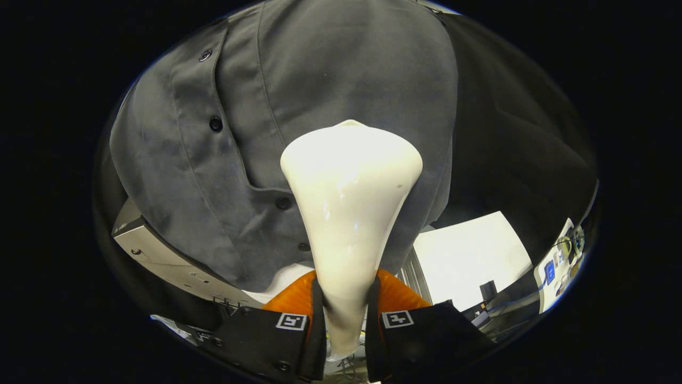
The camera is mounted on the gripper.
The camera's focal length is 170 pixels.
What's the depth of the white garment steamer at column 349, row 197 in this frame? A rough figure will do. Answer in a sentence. I'd say 0.11 m.
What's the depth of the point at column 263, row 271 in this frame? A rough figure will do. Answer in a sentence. I'd say 0.24 m.
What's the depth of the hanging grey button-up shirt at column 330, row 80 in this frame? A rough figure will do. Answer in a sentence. I'd say 0.12 m.
